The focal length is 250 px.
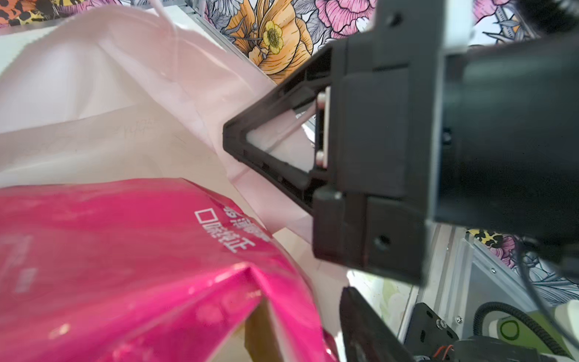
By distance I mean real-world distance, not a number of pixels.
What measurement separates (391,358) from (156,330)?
0.219 ft

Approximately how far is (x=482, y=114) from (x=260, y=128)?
0.303 feet

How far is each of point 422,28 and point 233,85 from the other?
0.106 m

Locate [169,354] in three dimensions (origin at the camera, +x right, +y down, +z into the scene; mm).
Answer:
(-35, 47, 73)

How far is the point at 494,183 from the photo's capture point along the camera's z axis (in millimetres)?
71

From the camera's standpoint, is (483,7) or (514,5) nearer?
(514,5)

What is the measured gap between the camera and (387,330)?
0.260 feet

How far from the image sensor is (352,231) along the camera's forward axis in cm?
6.6

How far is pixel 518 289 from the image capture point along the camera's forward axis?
1.692 ft

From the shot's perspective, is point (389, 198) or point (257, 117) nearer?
point (389, 198)

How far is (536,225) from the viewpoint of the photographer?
0.235ft

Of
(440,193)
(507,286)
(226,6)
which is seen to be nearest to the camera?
(440,193)

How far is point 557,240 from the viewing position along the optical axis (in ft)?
0.236

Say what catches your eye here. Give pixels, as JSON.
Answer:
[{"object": "large pink packet", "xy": [95, 275]}]

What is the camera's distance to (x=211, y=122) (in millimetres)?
148

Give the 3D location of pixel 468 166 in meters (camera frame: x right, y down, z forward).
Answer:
(0.048, -0.004, 0.072)

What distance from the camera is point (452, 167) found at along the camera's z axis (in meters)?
0.073

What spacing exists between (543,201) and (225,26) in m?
0.693
